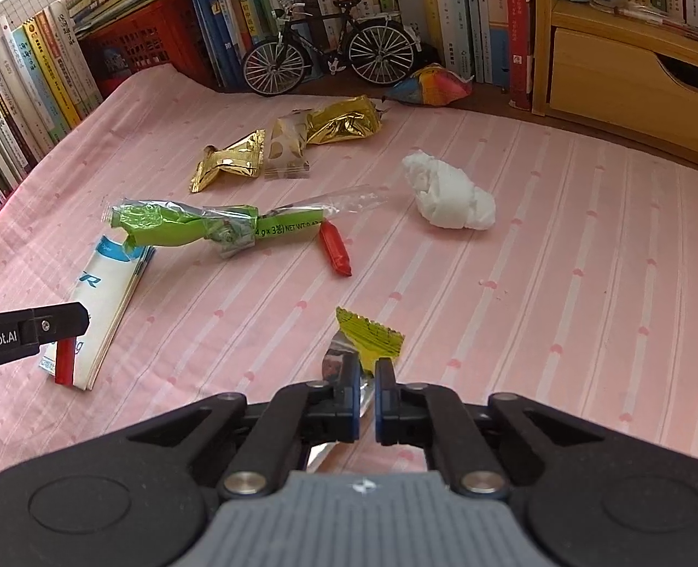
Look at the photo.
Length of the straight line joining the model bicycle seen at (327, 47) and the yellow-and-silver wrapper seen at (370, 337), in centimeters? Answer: The segment joining the model bicycle seen at (327, 47) and the yellow-and-silver wrapper seen at (370, 337) has a length of 33.7 cm.
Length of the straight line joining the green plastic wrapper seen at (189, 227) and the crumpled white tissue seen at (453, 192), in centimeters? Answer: The segment joining the green plastic wrapper seen at (189, 227) and the crumpled white tissue seen at (453, 192) has a length of 16.0 cm.
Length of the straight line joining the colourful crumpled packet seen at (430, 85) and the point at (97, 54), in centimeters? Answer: The segment joining the colourful crumpled packet seen at (430, 85) and the point at (97, 54) has a length of 52.2 cm.
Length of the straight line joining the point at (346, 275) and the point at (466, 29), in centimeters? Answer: The segment joining the point at (346, 275) and the point at (466, 29) has a length of 25.3 cm.
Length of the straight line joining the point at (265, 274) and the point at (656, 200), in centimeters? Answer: The segment joining the point at (265, 274) and the point at (656, 200) has a length of 26.7 cm.
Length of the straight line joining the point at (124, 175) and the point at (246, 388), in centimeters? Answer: The segment joining the point at (124, 175) and the point at (246, 388) has a length of 29.8 cm.
